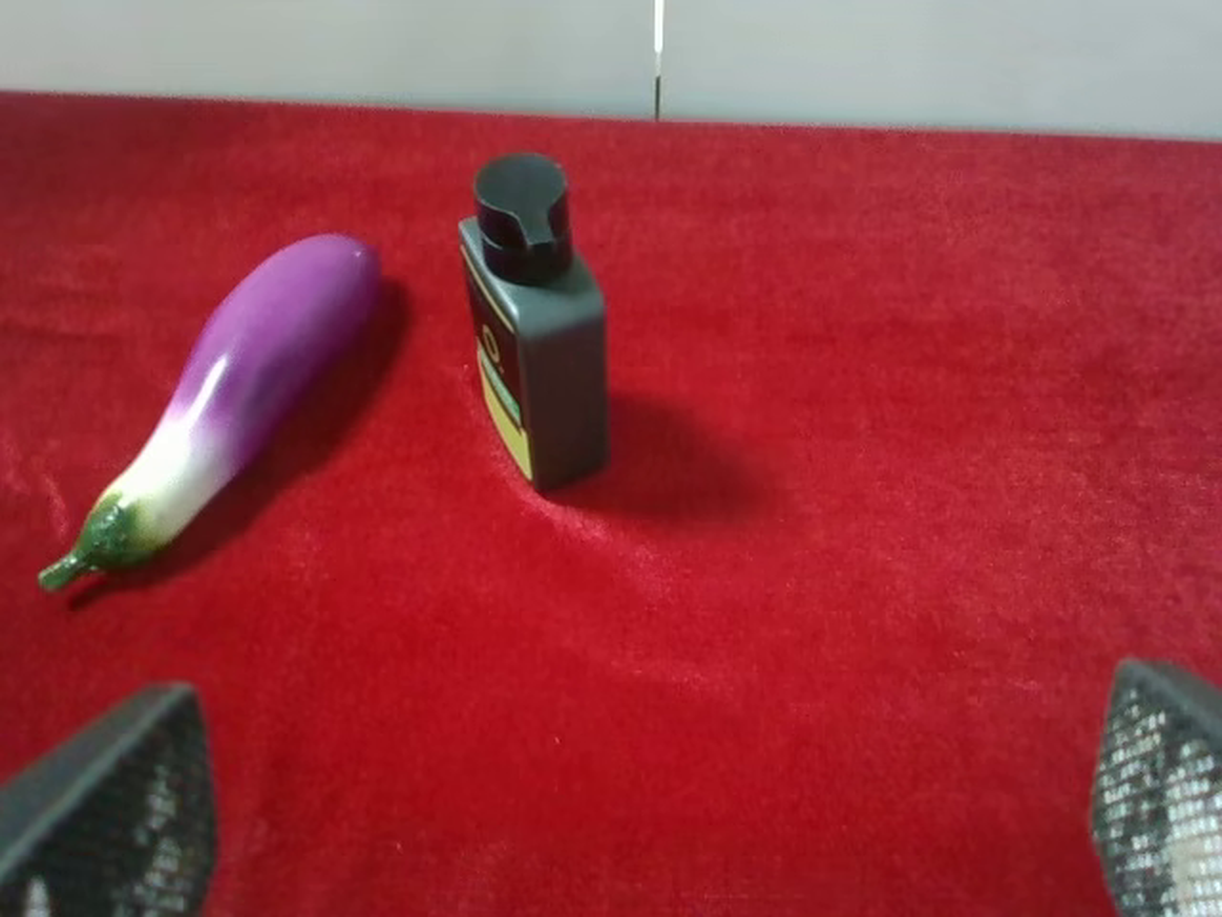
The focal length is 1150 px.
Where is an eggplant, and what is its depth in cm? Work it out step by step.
Pixel: (220, 392)
Opposite edges: (69, 584), (353, 242)
Span in the image = √((353 - 69)² + (584 - 242)²) = 445 px
Real span ≈ 17.8 cm
Depth = focal length × real span / span in the image = 1150 × 17.8 / 445 = 46.0 cm
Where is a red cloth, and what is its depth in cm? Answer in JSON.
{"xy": [860, 633], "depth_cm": 41.5}
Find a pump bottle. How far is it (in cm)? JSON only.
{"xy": [539, 352], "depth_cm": 38.6}
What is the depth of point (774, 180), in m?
0.573
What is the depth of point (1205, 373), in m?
0.491
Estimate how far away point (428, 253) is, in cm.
54.2
